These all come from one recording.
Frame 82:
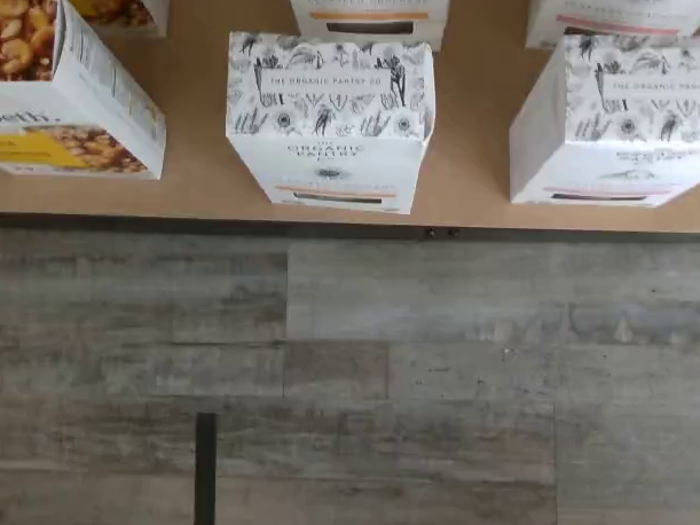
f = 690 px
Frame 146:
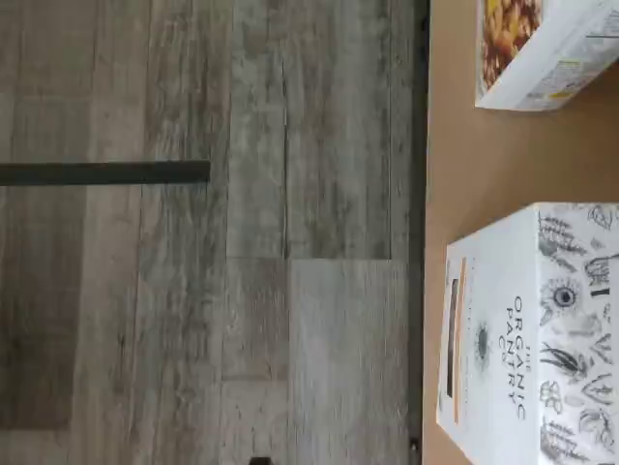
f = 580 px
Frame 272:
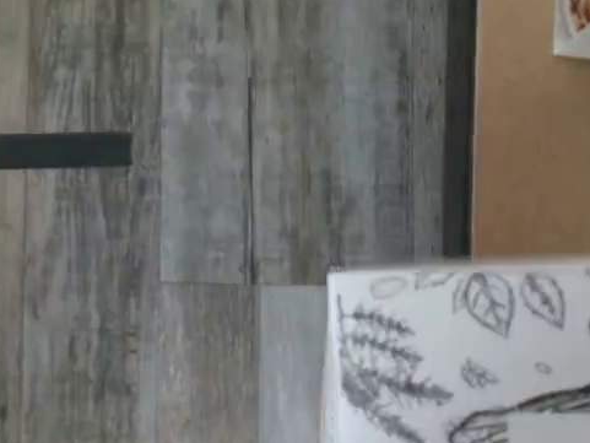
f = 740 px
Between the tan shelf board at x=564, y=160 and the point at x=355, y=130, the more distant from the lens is the point at x=355, y=130.
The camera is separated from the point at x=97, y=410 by 39.2 centimetres.
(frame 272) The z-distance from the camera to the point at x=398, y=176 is 39.4 centimetres.
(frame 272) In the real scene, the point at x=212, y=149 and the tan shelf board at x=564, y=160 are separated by 18.0 centimetres, point to point.
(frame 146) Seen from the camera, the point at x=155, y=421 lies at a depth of 46.6 centimetres.
